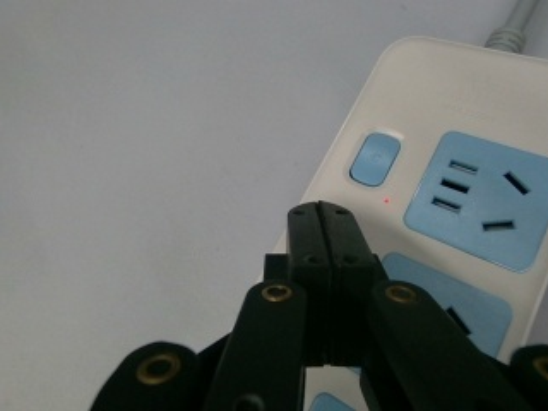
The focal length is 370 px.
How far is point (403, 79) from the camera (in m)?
0.124
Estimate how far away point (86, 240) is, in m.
0.178
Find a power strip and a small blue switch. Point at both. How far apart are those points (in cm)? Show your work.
Power strip: at (456, 166), depth ≈ 11.0 cm
Small blue switch: at (374, 160), depth ≈ 11.7 cm
Difference across the image ≈ 2.3 cm
Depth difference = 11.7 - 11.0 = 0.7 cm
Total distance = √(difference across the image² + depth difference²) = √(2.3² + 0.7²) = 2.4 cm
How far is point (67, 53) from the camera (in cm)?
23.6
